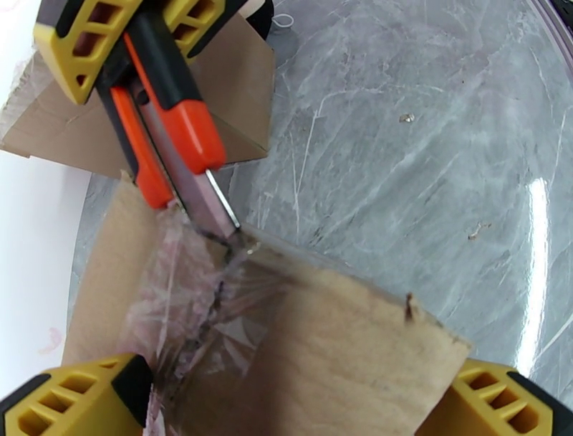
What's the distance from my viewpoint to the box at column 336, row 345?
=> 6.5 centimeters.
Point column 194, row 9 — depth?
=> 8.6 centimeters.
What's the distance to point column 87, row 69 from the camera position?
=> 7.3 centimeters.
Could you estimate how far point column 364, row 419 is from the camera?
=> 5.7 centimeters.
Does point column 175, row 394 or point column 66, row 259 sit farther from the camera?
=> Point column 66, row 259.
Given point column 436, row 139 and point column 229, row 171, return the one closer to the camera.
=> Point column 436, row 139.
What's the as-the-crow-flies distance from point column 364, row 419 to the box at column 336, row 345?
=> 2.1 centimeters.
